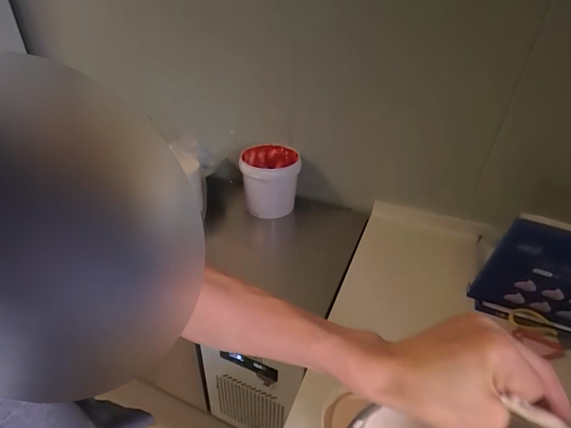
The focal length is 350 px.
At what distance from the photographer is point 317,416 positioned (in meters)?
0.596

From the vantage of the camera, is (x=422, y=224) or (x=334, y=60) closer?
(x=334, y=60)

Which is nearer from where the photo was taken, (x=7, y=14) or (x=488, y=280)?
(x=488, y=280)

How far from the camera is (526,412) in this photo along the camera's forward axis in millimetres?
250

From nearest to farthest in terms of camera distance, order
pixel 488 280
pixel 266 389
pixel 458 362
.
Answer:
pixel 458 362
pixel 488 280
pixel 266 389

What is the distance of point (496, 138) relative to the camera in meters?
1.110

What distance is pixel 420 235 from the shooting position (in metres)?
1.202

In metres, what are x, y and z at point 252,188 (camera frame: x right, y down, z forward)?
(-0.110, -0.082, 1.139)

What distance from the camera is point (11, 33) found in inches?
54.05

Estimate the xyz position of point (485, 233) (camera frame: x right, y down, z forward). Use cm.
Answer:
(61.5, 6.1, 109.3)

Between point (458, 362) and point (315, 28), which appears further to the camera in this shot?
point (315, 28)

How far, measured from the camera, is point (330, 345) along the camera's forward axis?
27.4 cm

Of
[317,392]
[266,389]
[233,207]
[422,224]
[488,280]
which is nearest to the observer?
[317,392]

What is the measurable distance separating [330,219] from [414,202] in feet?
1.263

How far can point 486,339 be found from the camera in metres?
0.240

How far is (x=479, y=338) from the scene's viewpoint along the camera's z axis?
0.242 m

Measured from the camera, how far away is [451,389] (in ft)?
0.785

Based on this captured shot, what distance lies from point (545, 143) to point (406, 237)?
50.2cm

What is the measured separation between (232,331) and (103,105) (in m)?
1.483

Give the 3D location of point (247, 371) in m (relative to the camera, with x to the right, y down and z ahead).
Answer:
(-0.110, 0.447, 0.966)

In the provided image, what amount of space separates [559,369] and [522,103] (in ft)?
2.301

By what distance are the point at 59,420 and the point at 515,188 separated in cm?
141.2

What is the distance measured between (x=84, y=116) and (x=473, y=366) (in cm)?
170.6
